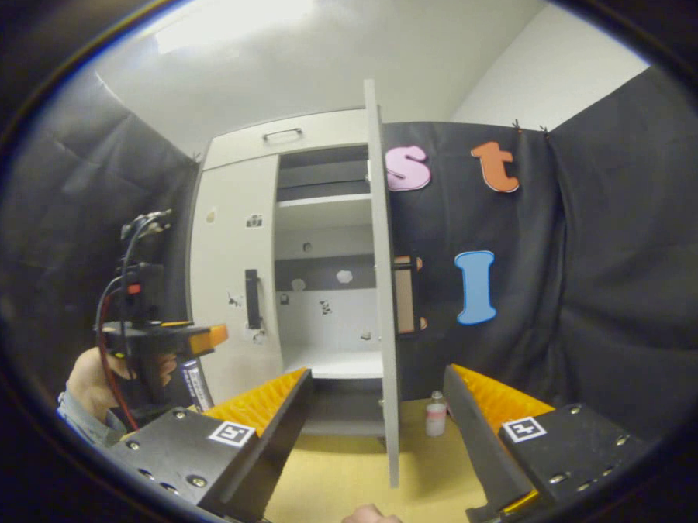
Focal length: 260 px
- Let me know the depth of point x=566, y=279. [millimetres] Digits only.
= 734
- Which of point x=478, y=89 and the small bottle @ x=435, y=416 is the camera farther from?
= point x=478, y=89
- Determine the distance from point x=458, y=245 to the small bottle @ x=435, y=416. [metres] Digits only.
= 0.708
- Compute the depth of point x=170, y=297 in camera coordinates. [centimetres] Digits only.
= 102.1
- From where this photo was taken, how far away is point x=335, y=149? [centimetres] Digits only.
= 61.3
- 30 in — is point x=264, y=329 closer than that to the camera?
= yes
